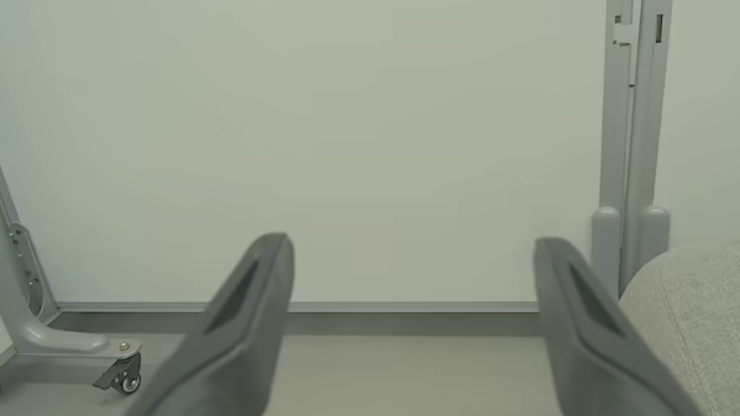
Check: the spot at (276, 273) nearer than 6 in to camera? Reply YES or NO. YES
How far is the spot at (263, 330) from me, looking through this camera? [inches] 3.6 in
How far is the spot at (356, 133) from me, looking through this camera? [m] 0.885 m
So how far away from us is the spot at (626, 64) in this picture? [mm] 779 mm
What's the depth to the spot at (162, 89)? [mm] 911 mm
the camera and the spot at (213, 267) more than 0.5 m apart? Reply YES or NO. YES
